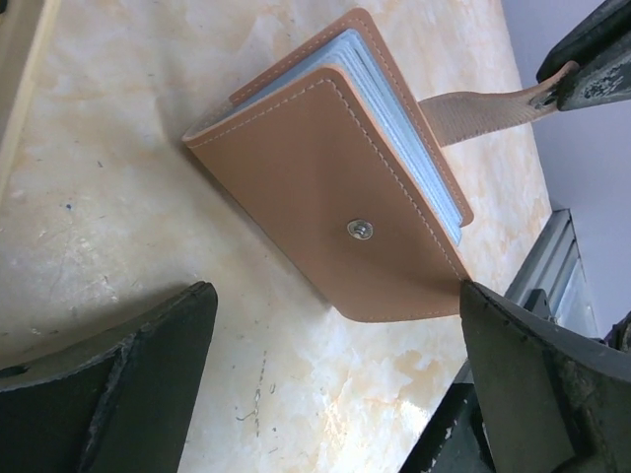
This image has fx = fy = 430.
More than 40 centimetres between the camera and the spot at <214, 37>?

No.

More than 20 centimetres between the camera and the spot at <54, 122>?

No.

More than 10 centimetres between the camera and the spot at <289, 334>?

Yes.

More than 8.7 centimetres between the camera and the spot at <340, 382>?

Yes.

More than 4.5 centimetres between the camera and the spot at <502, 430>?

Yes.

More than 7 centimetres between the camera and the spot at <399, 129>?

Yes.

